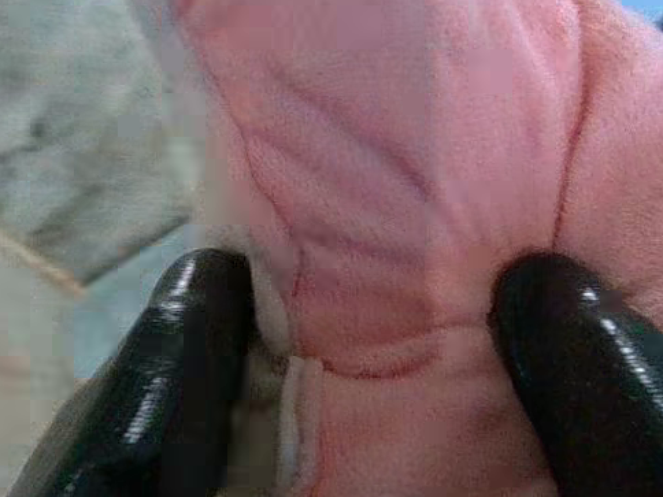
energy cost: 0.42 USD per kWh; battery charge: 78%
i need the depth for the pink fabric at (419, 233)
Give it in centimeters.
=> 8.7
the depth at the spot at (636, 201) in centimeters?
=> 9.2
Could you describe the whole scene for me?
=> A soft pink, seamed and wrinkled material fills most of the view, with two glossy black gripper fingers reaching in from the bottom. On the left is a blurry, greyish surface with some lines across it.
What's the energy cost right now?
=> 0.42 USD per kWh
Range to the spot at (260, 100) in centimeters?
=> 8.5
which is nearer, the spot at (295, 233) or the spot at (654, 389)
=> spot at (654, 389)
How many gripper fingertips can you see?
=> There are two gripper fingertips in view.
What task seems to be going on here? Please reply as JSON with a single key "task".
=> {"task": "handling a piece of soft cloth with a gripper"}
